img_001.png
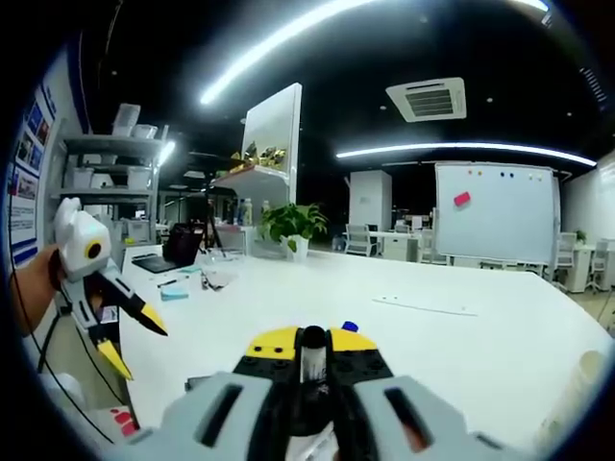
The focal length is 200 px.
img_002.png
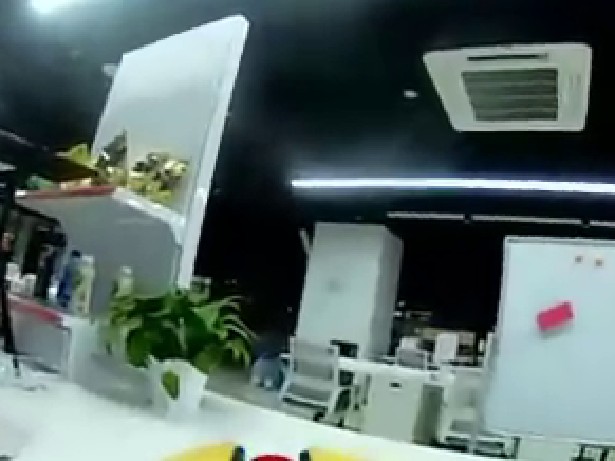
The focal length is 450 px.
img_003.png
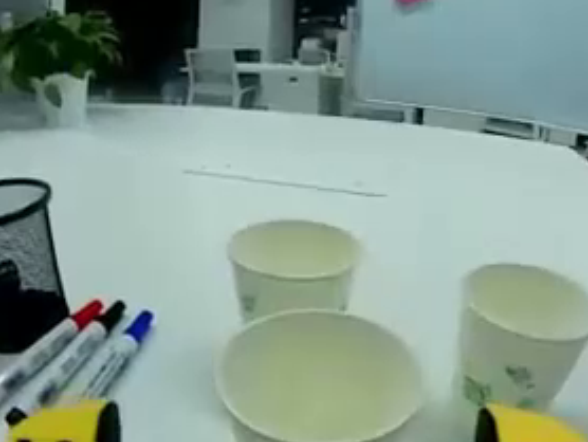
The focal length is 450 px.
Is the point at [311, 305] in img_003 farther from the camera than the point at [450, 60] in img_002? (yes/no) No.
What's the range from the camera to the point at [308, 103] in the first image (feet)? 8.5 feet.
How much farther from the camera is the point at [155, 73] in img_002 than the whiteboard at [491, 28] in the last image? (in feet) 1.8 feet.
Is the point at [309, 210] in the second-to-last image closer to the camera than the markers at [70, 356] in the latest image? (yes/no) No.
